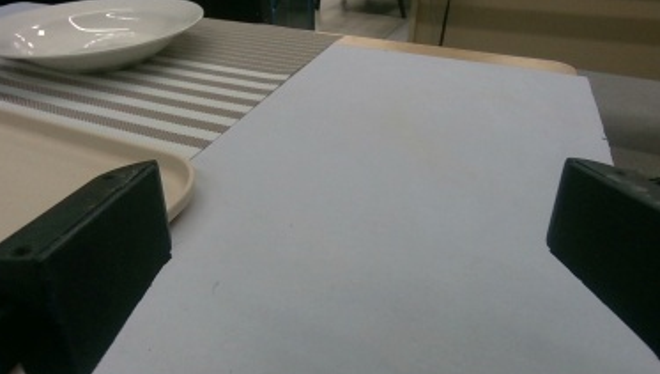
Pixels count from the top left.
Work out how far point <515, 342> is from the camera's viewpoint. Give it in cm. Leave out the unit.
14.7
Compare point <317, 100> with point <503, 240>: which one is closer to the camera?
point <503, 240>
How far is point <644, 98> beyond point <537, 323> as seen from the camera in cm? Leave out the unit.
179.8
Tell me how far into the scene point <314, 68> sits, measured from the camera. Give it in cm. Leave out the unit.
38.0
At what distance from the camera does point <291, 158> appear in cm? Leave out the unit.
25.2
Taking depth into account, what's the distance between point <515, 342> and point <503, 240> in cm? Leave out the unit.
5.7
